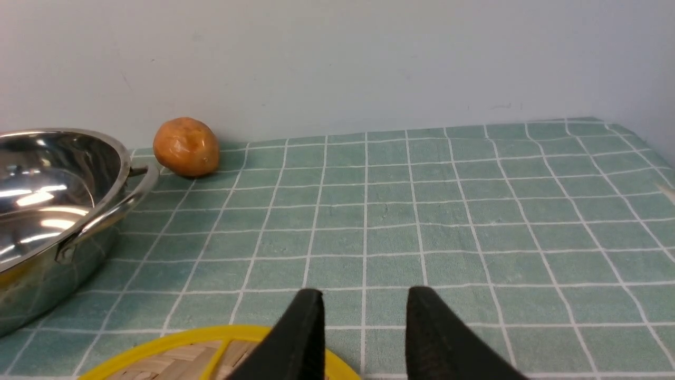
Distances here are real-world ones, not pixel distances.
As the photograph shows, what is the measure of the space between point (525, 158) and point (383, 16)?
20.2 cm

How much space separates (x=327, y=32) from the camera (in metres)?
0.505

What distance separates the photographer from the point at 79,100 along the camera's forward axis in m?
0.579

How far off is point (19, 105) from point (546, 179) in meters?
0.614

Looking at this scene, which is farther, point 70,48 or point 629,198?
point 70,48

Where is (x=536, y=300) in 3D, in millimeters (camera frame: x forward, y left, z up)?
(317, -125, -67)

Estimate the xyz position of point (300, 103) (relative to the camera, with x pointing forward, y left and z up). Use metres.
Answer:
(0.558, 0.054, 0.111)

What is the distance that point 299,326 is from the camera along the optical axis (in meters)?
0.094

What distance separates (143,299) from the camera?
37.2 cm

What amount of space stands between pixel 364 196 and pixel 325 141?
0.142m

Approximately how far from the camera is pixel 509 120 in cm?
54.7

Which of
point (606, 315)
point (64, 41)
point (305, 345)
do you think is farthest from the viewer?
point (64, 41)

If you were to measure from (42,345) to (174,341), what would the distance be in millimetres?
104

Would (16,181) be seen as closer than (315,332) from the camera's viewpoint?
No

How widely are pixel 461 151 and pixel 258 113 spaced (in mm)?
242

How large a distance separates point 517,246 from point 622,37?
274 millimetres

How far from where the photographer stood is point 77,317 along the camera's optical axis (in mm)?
360

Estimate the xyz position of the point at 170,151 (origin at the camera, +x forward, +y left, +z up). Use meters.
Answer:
(0.498, 0.183, 0.049)

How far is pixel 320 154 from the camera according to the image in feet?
1.801

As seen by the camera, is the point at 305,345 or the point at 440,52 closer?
the point at 305,345

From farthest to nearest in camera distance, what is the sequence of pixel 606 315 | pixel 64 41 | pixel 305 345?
pixel 64 41 > pixel 606 315 > pixel 305 345

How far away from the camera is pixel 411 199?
443 mm

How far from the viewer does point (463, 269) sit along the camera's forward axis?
0.352 meters
